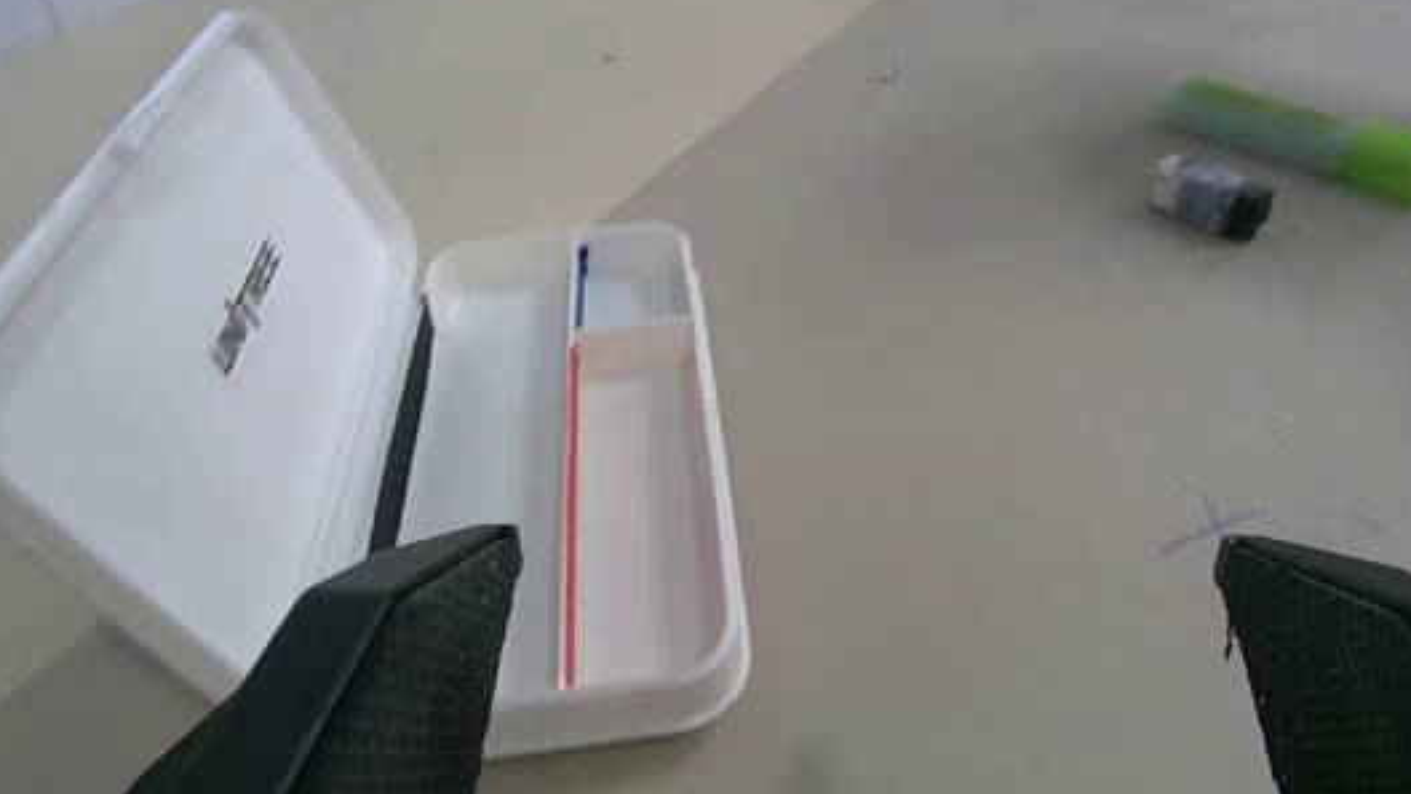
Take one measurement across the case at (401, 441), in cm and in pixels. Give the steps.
Physical size ≈ 14.5 cm
Endpoints: (20, 246), (743, 617)
Size in pixels = √((743 - 20)² + (617 - 246)²) = 813 px
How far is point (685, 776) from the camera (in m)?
0.211
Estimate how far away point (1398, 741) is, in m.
0.074
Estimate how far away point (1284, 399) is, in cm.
29.1
